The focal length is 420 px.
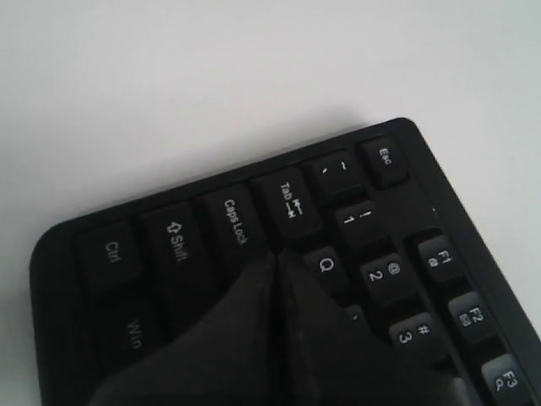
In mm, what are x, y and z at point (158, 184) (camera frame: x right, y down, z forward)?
(-41, 0, 152)

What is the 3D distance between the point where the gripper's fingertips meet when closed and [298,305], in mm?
38

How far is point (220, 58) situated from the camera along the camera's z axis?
178 millimetres

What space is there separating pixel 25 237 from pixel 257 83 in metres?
0.103

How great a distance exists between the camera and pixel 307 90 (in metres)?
0.178

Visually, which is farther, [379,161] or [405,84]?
[405,84]

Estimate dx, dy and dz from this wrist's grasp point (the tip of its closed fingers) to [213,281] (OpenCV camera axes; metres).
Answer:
(-0.018, -0.005, 0.004)

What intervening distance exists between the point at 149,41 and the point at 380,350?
0.510 feet

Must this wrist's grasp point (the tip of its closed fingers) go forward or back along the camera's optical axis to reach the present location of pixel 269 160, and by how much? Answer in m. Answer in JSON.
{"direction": "forward", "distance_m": 0.025}

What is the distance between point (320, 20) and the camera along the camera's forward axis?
194 millimetres

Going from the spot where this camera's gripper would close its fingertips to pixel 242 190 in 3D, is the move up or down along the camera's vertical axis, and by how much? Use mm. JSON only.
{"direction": "up", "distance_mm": 32}

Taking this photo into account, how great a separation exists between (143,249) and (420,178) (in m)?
0.096

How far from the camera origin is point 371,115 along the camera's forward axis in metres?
0.178

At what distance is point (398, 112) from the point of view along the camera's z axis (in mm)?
181

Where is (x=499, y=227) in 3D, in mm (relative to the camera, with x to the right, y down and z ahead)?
(91, 16, 166)

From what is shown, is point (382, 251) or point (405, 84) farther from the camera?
point (405, 84)

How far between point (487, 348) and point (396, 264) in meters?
0.034

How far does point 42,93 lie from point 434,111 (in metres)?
0.160

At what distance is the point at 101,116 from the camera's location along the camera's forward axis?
16.0 cm

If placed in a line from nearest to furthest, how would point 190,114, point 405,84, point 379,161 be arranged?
point 379,161
point 190,114
point 405,84

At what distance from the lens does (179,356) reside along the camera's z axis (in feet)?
0.206

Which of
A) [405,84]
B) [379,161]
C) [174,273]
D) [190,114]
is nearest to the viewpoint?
[174,273]

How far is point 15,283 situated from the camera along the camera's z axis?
133 mm

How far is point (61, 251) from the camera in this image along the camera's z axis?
0.127 m

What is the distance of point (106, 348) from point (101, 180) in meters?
0.060

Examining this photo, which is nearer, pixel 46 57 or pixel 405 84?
pixel 46 57

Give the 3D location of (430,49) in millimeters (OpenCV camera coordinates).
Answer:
(75, -64, 197)
